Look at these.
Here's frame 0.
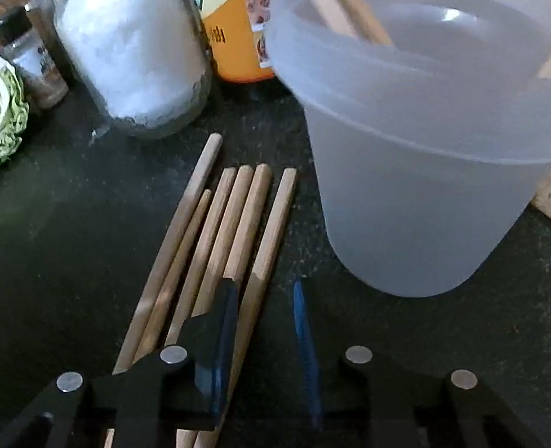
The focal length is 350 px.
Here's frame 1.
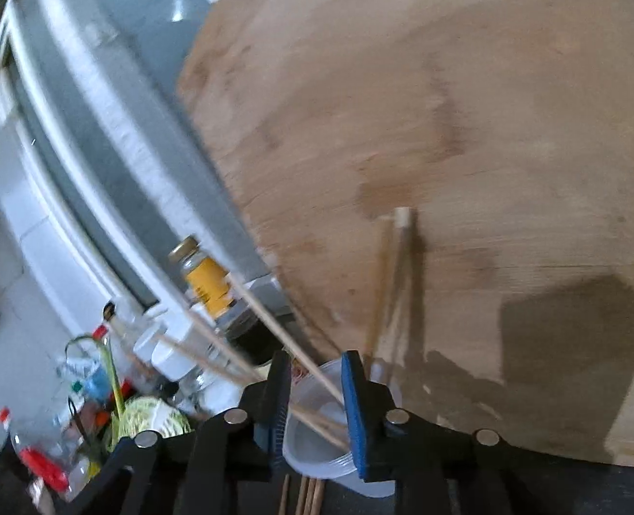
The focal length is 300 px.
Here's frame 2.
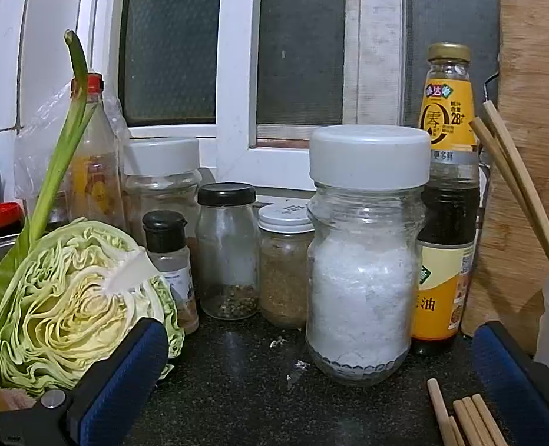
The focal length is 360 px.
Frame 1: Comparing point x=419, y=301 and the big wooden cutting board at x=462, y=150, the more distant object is point x=419, y=301.
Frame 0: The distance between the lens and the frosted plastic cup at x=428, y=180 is 2.5 inches.
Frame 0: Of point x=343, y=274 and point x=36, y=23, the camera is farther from point x=36, y=23.
